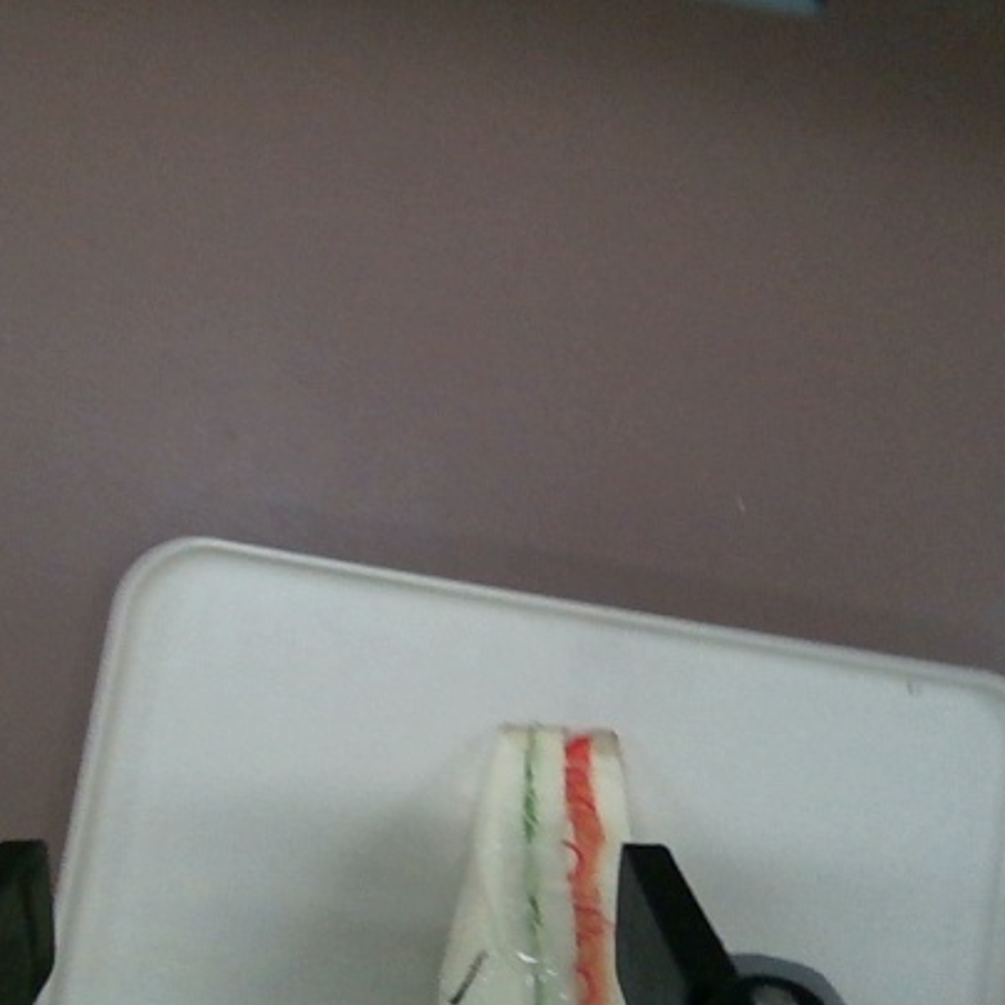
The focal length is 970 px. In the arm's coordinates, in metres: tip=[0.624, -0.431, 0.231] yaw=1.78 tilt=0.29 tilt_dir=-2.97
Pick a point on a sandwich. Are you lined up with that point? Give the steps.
Sandwich: at (544, 931)
Going straight down, the gripper lands at: (375, 746)
Error right in the image ≈ 0.063 m
Error up in the image ≈ -0.066 m
Image right, in the arm's axes = (cos(yaw), sin(yaw)) = (cos(1.78), sin(1.78)) = (-0.208, 0.978)
Image up, in the arm's axes = (-sin(yaw), cos(yaw)) = (-0.978, -0.208)
Move = error right × image right + error up × image up = 0.063 × (-0.208, 0.978) + (-0.066) × (-0.978, -0.208) = (0.051, 0.075) m
Target = tip + move = (0.624, -0.431) + (0.051, 0.075) = (0.675, -0.356) m
Length of the move = √(0.051² + 0.075²) = 0.091 m
Lined up (within 0.02 m)? 0.091 ≥ 0.02, so no
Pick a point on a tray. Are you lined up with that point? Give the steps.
Tray: at (286, 760)
Going straight down, the gripper lands at: (375, 746)
Error right in the image ≈ -0.035 m
Error up in the image ≈ -0.006 m
Image right, in the arm's axes = (cos(yaw), sin(yaw)) = (cos(1.78), sin(1.78)) = (-0.208, 0.978)
Image up, in the arm's axes = (-sin(yaw), cos(yaw)) = (-0.978, -0.208)
Move = error right × image right + error up × image up = -0.035 × (-0.208, 0.978) + (-0.006) × (-0.978, -0.208) = (0.013, -0.033) m
Target = tip + move = (0.624, -0.431) + (0.013, -0.033) = (0.637, -0.464) m
Length of the move = √(0.013² + (-0.033)²) = 0.035 m
Lined up (within 0.02 m)? 0.035 ≥ 0.02, so no
